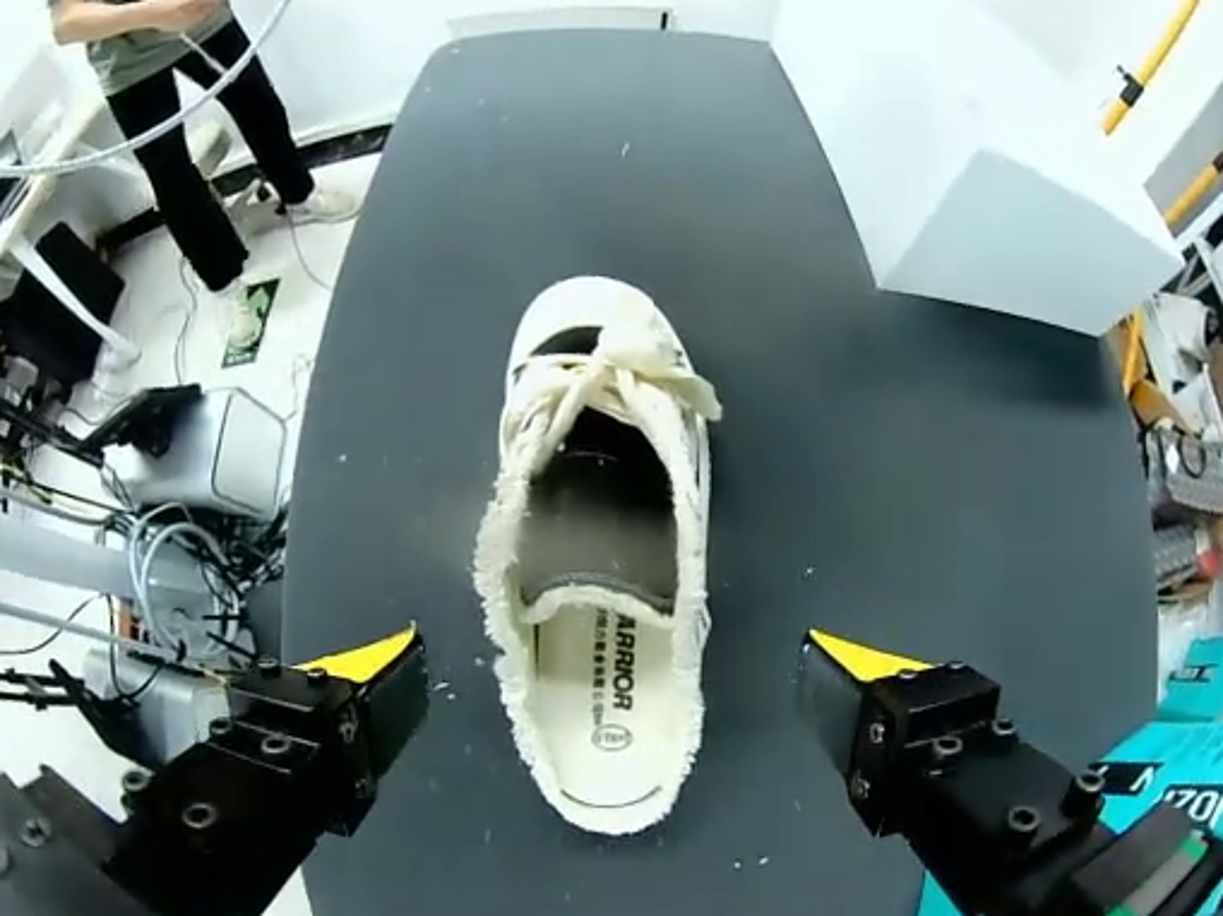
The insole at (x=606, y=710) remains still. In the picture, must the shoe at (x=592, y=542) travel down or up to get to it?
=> down
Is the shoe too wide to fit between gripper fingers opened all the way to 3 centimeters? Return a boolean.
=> true
